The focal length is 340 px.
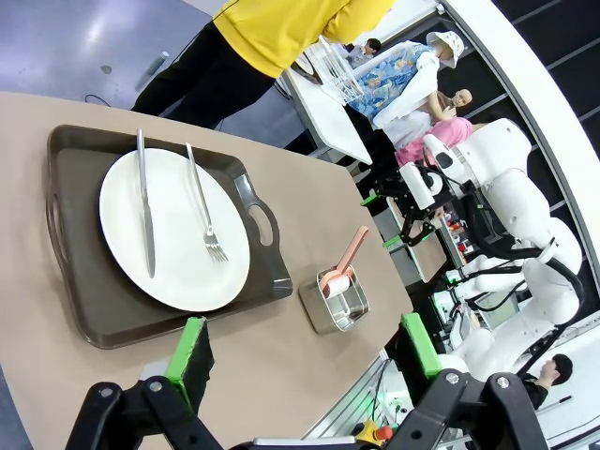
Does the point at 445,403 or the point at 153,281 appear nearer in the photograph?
the point at 445,403

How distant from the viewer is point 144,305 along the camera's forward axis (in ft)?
1.24

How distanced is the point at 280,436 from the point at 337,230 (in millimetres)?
597

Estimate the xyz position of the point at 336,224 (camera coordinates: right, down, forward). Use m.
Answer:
(0.103, -0.016, 0.942)

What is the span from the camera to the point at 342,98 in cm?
193.3

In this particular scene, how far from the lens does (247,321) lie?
51.1cm

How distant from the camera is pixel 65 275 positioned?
30.6 centimetres

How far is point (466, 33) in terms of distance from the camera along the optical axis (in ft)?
10.76

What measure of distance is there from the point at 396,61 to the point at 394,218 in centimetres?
115.6

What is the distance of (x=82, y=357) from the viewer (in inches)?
11.29

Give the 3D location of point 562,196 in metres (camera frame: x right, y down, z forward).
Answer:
(3.031, -0.390, 3.090)

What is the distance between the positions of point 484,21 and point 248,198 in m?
4.20

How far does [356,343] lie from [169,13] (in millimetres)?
2983

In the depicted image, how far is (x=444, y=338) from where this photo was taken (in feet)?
6.30

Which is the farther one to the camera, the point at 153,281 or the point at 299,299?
the point at 299,299

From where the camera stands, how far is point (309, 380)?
55.5cm

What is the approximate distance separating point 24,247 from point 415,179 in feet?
1.76

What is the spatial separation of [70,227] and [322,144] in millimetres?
1151

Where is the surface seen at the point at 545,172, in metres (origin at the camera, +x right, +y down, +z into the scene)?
(2.830, -0.659, 3.165)

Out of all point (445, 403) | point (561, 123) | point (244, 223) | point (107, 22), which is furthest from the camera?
point (561, 123)

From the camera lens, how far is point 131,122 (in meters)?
0.49

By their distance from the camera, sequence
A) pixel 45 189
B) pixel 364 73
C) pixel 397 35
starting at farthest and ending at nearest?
1. pixel 397 35
2. pixel 364 73
3. pixel 45 189

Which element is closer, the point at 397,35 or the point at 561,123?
the point at 561,123
